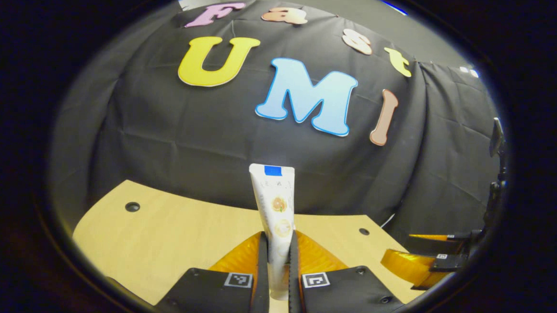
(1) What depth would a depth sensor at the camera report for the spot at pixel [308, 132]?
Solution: Approx. 628 mm.
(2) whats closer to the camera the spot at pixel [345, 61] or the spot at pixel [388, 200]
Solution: The spot at pixel [345, 61].
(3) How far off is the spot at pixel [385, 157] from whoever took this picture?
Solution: Approx. 710 mm.
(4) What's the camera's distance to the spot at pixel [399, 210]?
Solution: Approx. 781 mm.
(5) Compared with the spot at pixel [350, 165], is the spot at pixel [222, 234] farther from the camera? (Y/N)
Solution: N.
